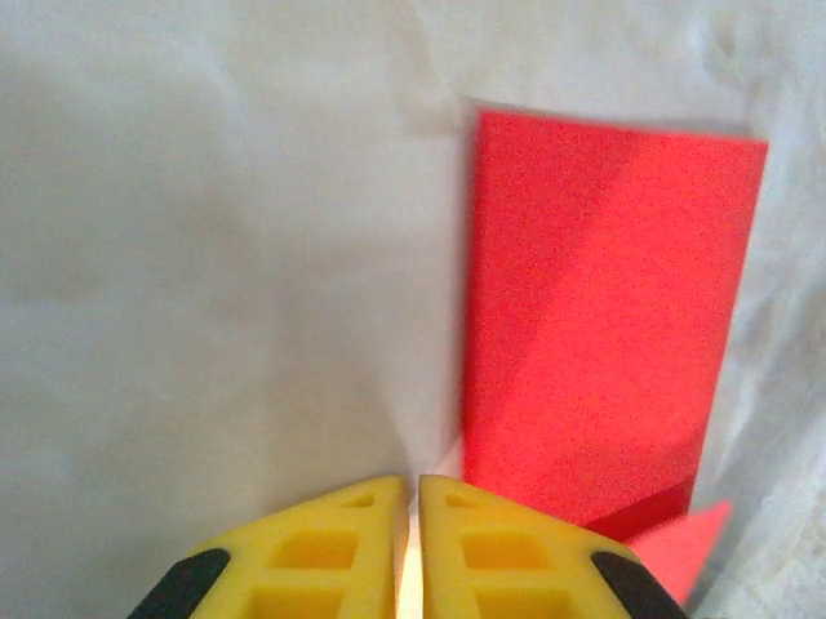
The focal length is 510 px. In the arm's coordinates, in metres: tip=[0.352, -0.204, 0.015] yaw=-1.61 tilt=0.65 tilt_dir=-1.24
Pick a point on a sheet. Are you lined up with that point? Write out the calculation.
Sheet: at (595, 323)
Where the gripper would land if lowered straight down: (405, 495)
Offset right in the image: about 0.050 m
Offset up in the image: about 0.027 m
Image right, in the arm's axes = (cos(yaw), sin(yaw)) = (cos(-1.61), sin(-1.61)) = (-0.039, -0.999)
Image up, in the arm's axes = (-sin(yaw), cos(yaw)) = (0.999, -0.039)
Move = offset right * image right + offset up * image up = 0.050 * (-0.039, -0.999) + 0.027 * (0.999, -0.039) = (0.025, -0.051) m
Goal = tip + move = (0.352, -0.204) + (0.025, -0.051) = (0.377, -0.255) m
Distance to move = sqrt(0.025^2 + (-0.051)^2) = 0.057 m
Lined up (within 0.02 m)? 0.057 >= 0.02, so no
